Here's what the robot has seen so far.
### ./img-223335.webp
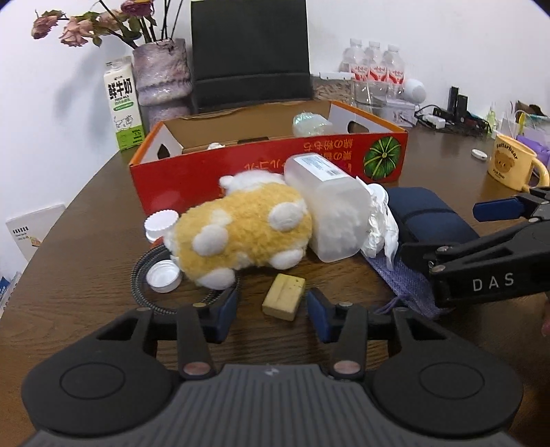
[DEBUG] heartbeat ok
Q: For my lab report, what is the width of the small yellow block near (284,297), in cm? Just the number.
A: 2
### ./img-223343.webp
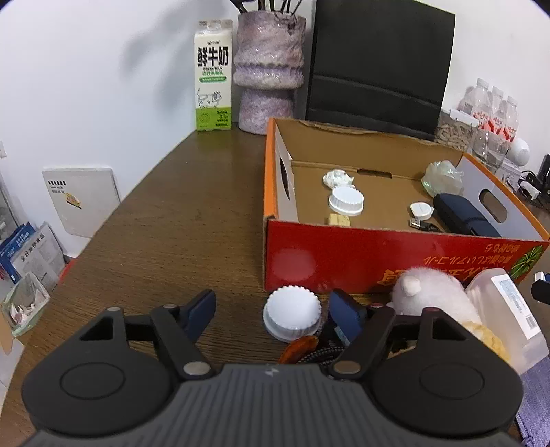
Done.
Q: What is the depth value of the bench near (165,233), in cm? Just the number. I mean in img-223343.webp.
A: 24
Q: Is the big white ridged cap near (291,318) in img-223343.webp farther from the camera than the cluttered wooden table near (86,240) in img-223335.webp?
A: no
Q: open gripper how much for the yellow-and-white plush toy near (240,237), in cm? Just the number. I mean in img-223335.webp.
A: 10
